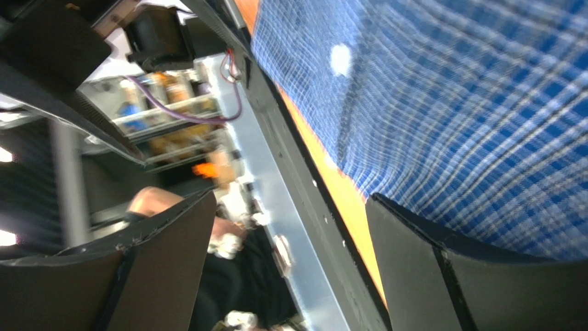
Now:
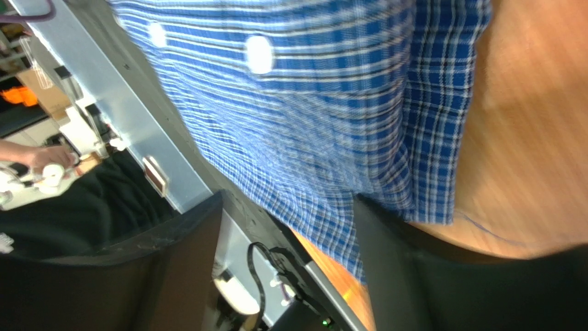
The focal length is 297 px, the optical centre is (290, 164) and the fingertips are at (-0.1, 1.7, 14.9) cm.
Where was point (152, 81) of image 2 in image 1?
[297, 168]
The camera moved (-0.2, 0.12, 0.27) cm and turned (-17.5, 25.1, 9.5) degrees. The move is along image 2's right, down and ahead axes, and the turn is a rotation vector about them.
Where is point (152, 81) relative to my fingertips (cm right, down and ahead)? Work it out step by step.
In image 1: (297, 168)
Lens distortion: small
With the camera's turn undone = (297, 168) rotated by (17.5, -25.1, -9.5) degrees = (148, 80)
Shift in x = 148 - 152 = -4 px, too small to triangulate
Depth by eye: about 32.6 cm
Right of the camera = (x - centre x) * depth / focal length = (152 - 290) * 32.6 / 297 = -15.1 cm
Down from the camera = (y - centre y) * depth / focal length = (81 - 164) * 32.6 / 297 = -9.1 cm
Offset = (right, down, depth) - fingertips = (-15.1, -9.1, 32.6) - (-0.1, 1.7, 14.9) = (-15.0, -10.8, 17.7) cm
If I closed now, would that point be between the fingertips? no
